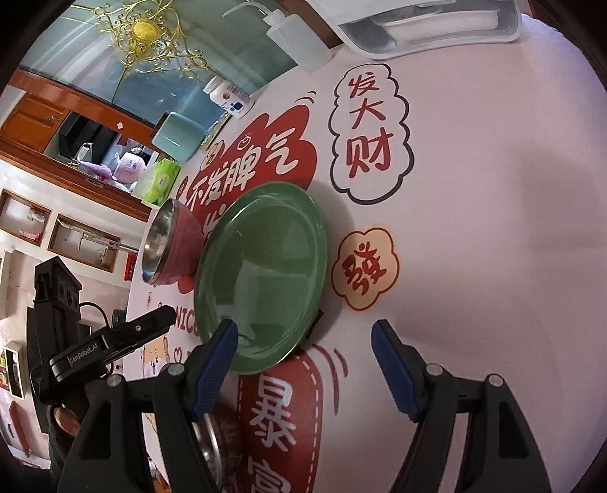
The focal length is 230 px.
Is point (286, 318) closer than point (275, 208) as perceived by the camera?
Yes

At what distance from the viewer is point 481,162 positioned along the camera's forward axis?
11.5 centimetres

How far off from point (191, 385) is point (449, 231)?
0.509 ft

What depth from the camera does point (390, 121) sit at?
0.171 metres

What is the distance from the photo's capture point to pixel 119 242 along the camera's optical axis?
1.361m

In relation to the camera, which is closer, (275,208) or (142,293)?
(275,208)

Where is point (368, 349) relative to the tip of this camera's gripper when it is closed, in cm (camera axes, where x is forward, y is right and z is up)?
(0.6, 4.0, -1.9)

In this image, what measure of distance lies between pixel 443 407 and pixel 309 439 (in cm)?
12.7

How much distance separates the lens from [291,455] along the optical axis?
139 millimetres

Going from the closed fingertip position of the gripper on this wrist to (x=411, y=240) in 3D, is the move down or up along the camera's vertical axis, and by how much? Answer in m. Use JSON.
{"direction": "up", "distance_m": 0.050}

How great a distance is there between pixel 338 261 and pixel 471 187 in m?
0.110

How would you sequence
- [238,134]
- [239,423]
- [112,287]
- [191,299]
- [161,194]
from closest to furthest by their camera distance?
[239,423]
[191,299]
[238,134]
[161,194]
[112,287]

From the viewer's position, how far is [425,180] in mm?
140

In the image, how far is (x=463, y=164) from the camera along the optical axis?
124mm

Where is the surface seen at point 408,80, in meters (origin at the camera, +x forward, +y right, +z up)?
(0.169, 0.108, 0.188)

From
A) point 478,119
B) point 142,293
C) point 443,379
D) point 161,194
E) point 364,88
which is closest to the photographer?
point 443,379

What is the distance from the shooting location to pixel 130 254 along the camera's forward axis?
4.208 ft

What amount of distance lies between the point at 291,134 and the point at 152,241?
0.258 meters

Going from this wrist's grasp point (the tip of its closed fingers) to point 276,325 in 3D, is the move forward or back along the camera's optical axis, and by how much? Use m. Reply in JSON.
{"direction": "forward", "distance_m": 0.050}

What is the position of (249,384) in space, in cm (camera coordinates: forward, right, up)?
(18.6, -5.0, -11.3)

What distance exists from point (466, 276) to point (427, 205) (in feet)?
0.176

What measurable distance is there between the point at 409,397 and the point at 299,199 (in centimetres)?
16.1

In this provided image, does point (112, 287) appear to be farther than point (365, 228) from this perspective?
Yes

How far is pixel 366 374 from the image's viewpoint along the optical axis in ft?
0.428

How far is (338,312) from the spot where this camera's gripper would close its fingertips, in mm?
35

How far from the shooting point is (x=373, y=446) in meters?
0.109

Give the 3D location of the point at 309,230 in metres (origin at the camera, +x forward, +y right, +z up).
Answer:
(0.180, 0.004, 0.024)
